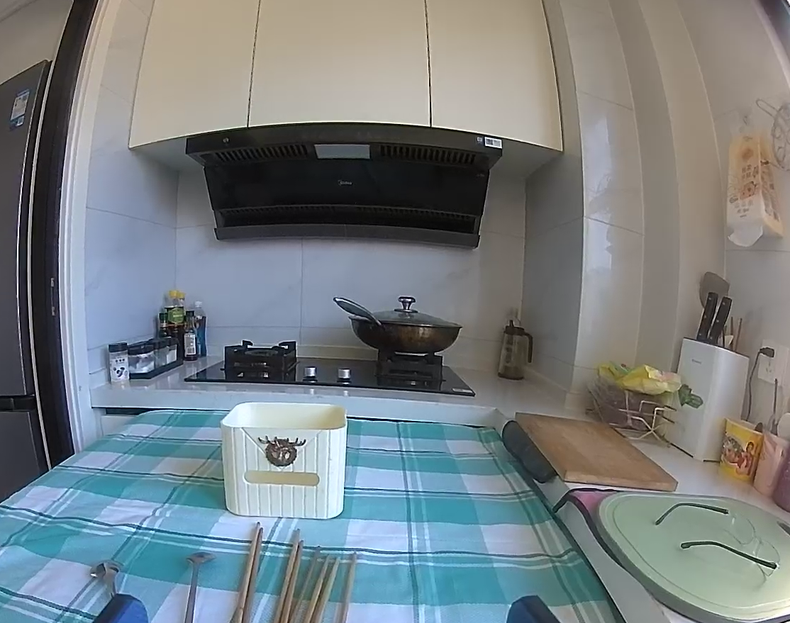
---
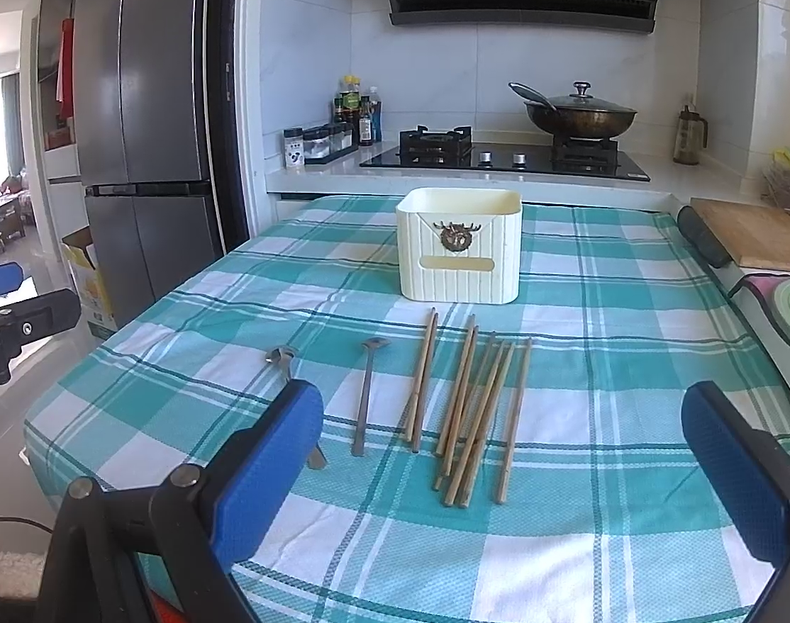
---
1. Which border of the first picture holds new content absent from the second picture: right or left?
right
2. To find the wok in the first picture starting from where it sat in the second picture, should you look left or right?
left
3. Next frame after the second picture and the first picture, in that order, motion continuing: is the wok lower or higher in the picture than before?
lower
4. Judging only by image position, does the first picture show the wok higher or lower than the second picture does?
lower
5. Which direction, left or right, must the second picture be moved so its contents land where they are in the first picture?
left
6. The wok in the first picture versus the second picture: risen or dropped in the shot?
dropped
